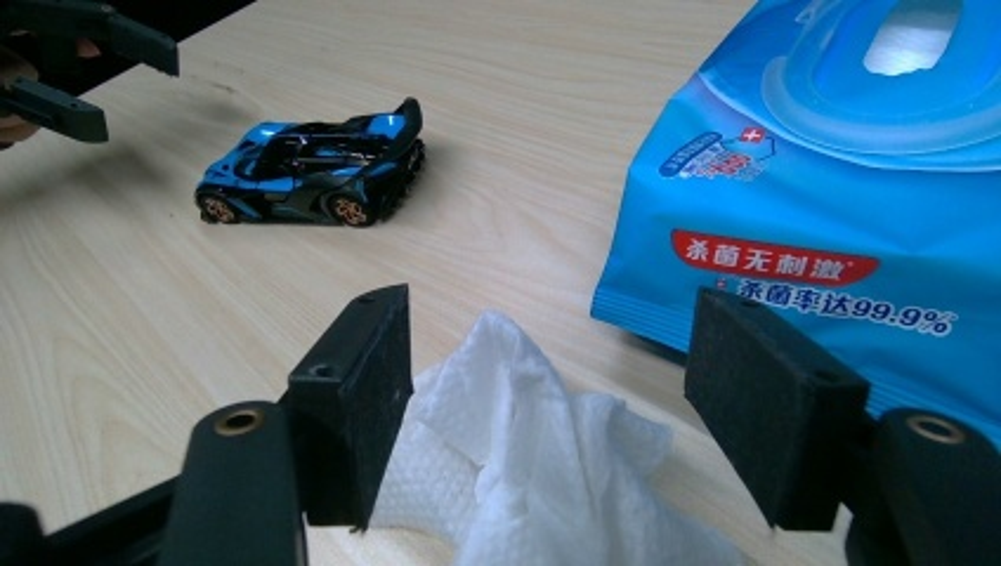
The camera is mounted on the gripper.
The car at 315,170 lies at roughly 266 mm from the camera.
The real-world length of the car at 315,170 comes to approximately 130 mm.
